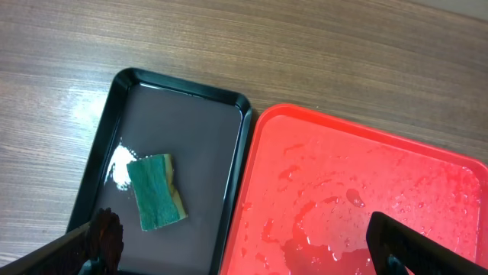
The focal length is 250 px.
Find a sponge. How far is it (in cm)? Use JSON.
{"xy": [162, 210], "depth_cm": 31.2}
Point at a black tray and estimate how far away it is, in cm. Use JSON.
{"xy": [177, 117], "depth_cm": 35.6}
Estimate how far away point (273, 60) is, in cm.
39.4
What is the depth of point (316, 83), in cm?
39.8
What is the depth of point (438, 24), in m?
0.448
